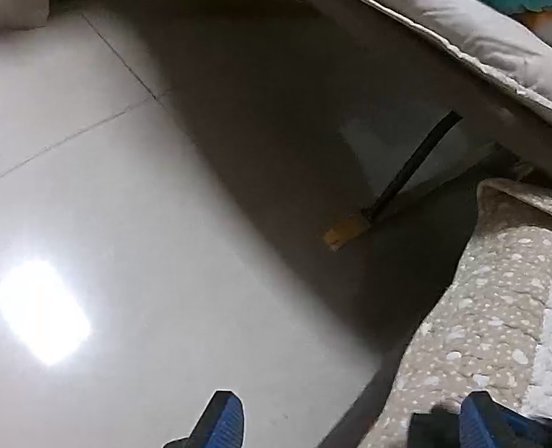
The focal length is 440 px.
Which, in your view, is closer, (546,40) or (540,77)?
(540,77)

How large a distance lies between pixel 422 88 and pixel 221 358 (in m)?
0.42

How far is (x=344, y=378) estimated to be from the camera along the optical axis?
2.052 ft

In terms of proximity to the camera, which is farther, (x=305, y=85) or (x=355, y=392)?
(x=305, y=85)

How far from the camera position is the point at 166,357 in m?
0.54

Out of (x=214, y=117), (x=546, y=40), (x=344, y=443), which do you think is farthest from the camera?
(x=214, y=117)

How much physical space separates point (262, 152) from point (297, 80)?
246 mm

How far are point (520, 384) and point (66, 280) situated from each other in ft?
1.72

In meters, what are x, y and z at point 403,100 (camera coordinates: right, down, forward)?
(0.323, -0.333, 1.098)

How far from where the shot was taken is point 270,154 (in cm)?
78.5

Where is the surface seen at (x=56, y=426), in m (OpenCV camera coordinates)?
(-0.270, 0.224, 0.434)

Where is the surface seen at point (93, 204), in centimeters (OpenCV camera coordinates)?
(-26.3, -3.5, 59.6)

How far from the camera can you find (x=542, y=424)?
210 millimetres

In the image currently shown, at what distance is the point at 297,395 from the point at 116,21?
30.35 inches

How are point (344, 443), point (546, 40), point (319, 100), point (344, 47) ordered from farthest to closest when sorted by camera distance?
point (344, 47)
point (319, 100)
point (344, 443)
point (546, 40)

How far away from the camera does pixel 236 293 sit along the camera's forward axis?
0.62 m

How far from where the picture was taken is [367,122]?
3.183 ft

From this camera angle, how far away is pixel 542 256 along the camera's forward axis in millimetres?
382

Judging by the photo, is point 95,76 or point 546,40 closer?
point 546,40

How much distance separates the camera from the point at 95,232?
57.7cm

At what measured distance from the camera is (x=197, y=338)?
56.7cm

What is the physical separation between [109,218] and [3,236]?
158mm

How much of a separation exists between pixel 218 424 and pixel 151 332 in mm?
473
